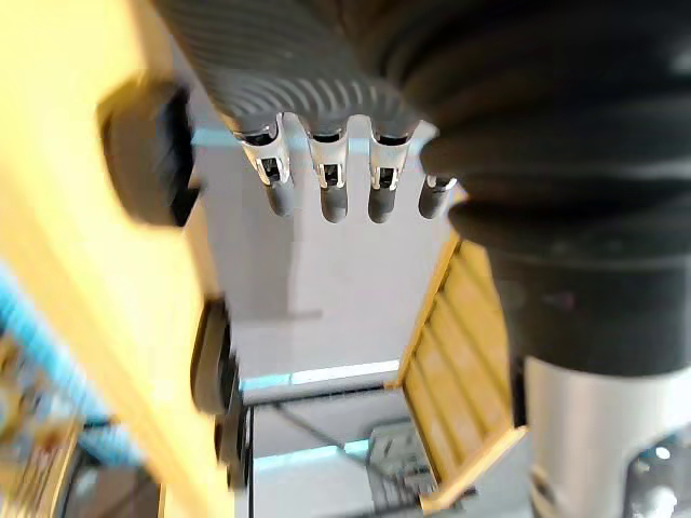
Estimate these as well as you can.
* **range to pixel (315, 35):** 6.7 cm
* **farther from lens, pixel (180, 424) or pixel (36, 260):** pixel (180, 424)
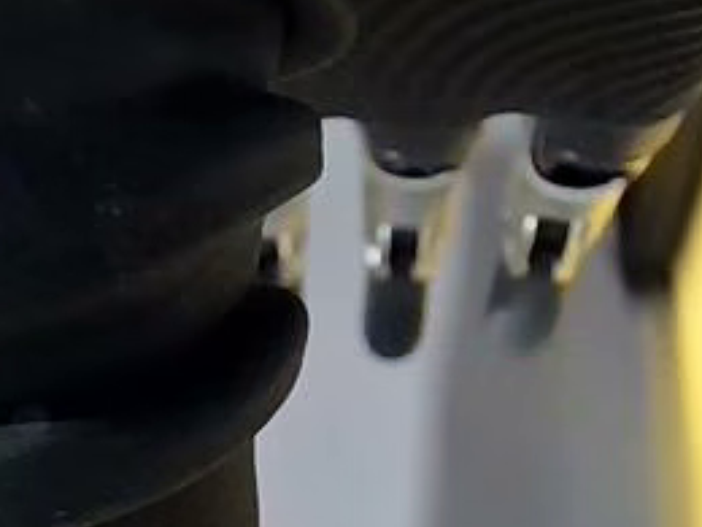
* **range to pixel (14, 466):** 6.0 cm
* **farther from lens, pixel (417, 160) or pixel (660, 104):** pixel (417, 160)
